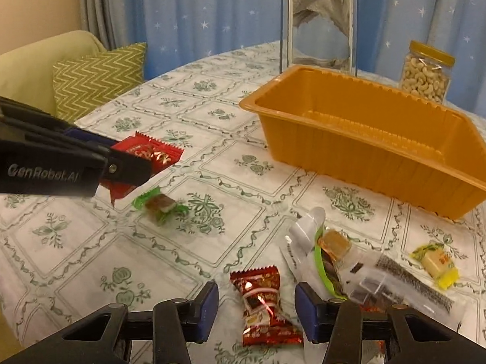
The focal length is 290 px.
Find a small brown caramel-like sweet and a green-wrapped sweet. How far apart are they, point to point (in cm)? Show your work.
Small brown caramel-like sweet: at (335, 242), depth ≈ 20.0 cm
Green-wrapped sweet: at (160, 204), depth ≈ 21.3 cm
Difference across the image ≈ 13.5 cm
Depth difference = 21.3 − 20.0 = 1.3 cm
Straight-line distance = √(difference across the image² + depth difference²) = √(13.5² + 1.3²) = 13.6 cm
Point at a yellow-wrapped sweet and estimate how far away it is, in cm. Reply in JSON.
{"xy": [436, 265], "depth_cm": 18.6}
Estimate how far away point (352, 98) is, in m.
0.36
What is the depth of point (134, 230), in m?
0.21
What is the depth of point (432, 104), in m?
0.32
